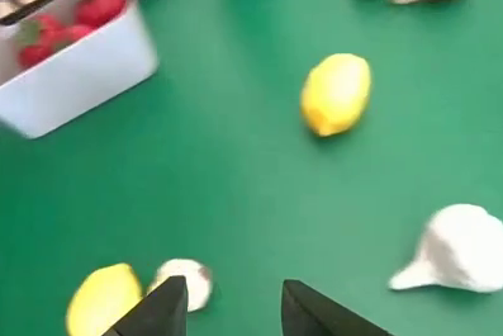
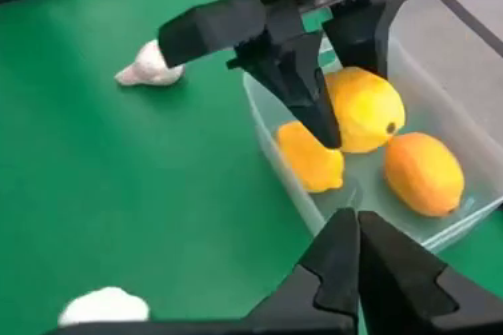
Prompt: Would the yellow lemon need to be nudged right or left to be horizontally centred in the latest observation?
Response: Left.

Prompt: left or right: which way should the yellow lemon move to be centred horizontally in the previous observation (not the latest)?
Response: Left.

